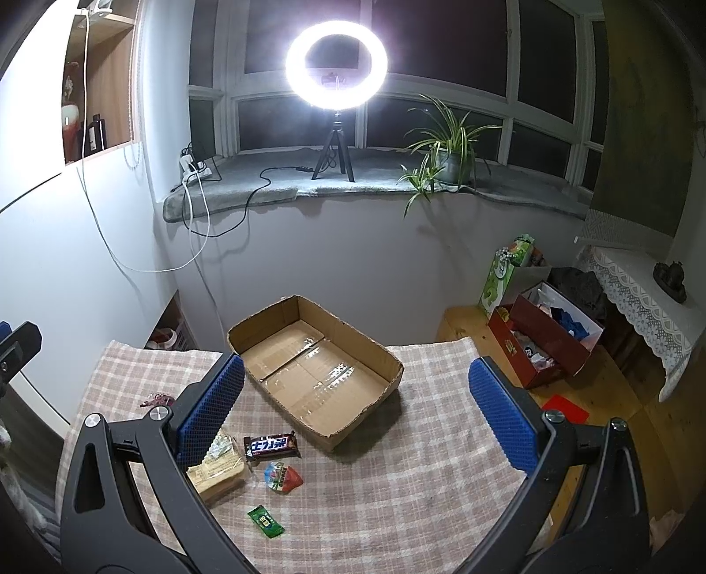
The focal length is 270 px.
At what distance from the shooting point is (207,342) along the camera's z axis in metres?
0.961

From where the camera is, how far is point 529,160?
4.648 ft

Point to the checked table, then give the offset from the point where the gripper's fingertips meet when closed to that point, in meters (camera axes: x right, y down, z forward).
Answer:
(397, 508), offset (0.053, 0.254, 0.120)

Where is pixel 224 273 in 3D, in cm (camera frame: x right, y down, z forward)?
(-41.6, -1.8, 79.9)

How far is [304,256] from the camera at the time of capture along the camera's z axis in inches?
31.35

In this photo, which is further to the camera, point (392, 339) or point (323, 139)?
point (323, 139)

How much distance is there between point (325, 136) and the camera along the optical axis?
1.306m

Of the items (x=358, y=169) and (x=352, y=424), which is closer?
(x=352, y=424)

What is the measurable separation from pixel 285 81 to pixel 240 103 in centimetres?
27.3

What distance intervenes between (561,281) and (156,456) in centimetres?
112.0

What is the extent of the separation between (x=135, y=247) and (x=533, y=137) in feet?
6.914

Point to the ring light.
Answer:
(336,64)

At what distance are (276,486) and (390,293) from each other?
28.00 inches

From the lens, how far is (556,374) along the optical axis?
2.072 feet

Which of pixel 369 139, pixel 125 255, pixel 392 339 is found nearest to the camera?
pixel 125 255

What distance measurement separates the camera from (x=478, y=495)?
0.251 meters

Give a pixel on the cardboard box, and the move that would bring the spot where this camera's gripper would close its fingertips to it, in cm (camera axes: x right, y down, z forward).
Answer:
(316, 384), offset (-6.3, 13.5, 28.4)

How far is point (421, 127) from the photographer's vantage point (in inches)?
51.66

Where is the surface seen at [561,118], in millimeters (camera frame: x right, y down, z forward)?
(1407, -1092, 1203)

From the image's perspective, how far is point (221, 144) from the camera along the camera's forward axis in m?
1.172
